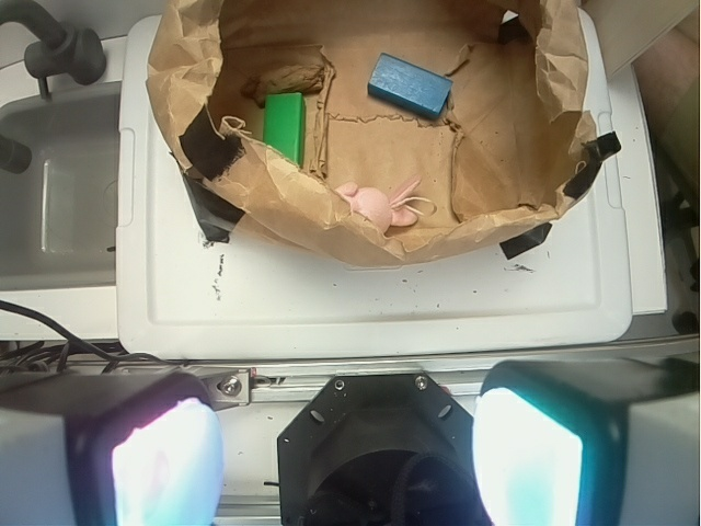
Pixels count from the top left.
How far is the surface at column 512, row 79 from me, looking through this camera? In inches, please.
Along the camera's viewing axis, the surface at column 512, row 79 is 11.3 in out.
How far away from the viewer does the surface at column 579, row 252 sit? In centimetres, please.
The estimated depth of the surface at column 579, row 252 from the camera is 28.7 cm.
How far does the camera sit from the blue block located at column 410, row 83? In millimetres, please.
The estimated depth of the blue block located at column 410, row 83 from the camera is 281 mm.
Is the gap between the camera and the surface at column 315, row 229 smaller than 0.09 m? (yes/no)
No
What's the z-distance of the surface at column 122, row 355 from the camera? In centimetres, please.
From where the picture was taken, the surface at column 122, row 355 is about 29.5 cm away.
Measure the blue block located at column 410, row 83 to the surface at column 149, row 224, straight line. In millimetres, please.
The segment joining the blue block located at column 410, row 83 and the surface at column 149, row 224 has a length of 240 mm.
